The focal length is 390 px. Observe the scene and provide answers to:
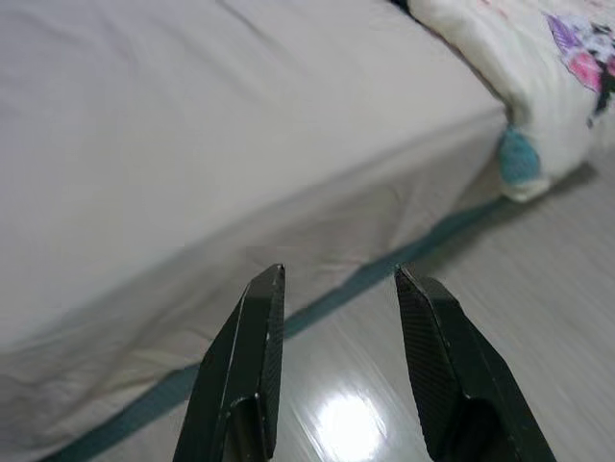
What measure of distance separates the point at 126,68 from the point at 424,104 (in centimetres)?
40.7

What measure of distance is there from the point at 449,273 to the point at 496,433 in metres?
0.909

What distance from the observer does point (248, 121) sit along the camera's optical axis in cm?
48.9

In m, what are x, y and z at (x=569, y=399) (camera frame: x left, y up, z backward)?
(-0.535, -0.351, -0.805)

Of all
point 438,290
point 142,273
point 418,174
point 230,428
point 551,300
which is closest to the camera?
point 230,428

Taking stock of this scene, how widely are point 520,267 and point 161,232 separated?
34.38 inches

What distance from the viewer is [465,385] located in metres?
0.068

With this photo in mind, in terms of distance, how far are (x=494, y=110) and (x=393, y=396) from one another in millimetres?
540

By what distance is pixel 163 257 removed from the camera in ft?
1.253

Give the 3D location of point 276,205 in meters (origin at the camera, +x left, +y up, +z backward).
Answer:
(0.035, 0.025, -0.436)

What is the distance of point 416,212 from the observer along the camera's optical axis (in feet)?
2.059

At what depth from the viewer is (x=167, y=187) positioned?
0.421m

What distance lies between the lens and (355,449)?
70.0 centimetres

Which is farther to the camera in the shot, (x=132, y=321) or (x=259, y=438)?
(x=132, y=321)

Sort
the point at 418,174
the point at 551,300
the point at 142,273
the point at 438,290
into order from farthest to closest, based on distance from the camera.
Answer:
the point at 551,300
the point at 418,174
the point at 142,273
the point at 438,290

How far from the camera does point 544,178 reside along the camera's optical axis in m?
0.609

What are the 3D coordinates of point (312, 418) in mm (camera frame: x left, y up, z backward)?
(-9, -349, -723)

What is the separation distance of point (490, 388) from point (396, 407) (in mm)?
760

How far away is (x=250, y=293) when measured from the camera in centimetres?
9.3

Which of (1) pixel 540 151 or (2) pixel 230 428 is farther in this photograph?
(1) pixel 540 151

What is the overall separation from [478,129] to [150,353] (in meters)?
0.528

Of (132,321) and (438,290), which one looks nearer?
(438,290)

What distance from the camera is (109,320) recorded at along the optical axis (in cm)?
37.2
